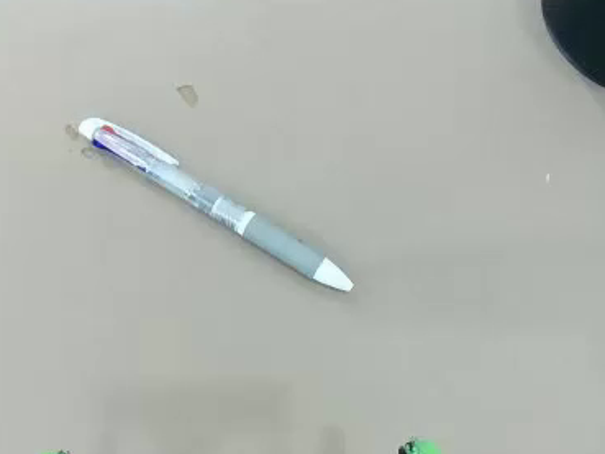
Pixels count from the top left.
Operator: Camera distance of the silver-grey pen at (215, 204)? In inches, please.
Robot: The camera is 9.7 inches from the silver-grey pen at (215, 204).
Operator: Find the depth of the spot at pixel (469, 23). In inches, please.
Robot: 10.9 inches, roughly.
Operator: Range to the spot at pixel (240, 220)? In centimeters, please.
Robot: Somewhere near 24.5 centimeters.
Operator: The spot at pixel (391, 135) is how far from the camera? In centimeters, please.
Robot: Close to 26.3 centimeters.
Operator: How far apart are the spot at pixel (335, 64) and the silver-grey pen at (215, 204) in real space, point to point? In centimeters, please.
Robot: I get 8.7 centimeters.
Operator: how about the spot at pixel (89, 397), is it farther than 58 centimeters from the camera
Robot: no
